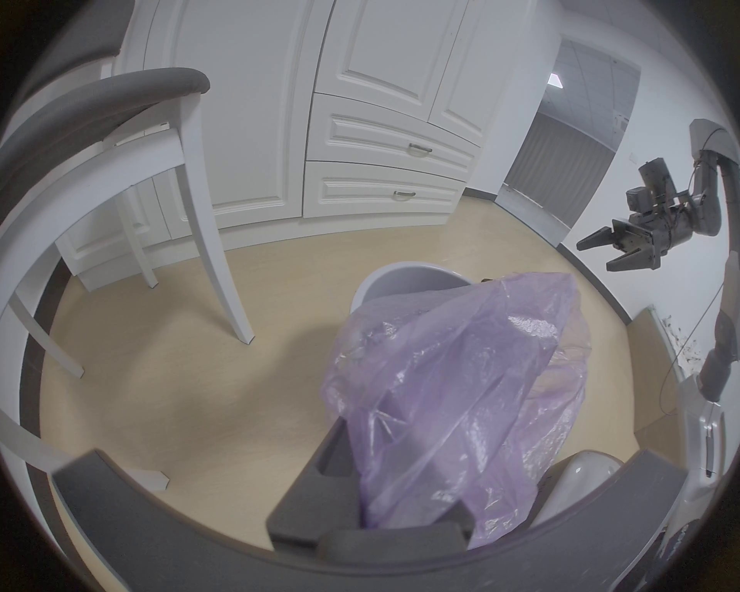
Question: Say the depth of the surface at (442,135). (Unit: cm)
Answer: 59.1 cm

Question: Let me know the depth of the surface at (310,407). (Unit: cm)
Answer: 32.8 cm

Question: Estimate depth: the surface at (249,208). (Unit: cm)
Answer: 48.4 cm

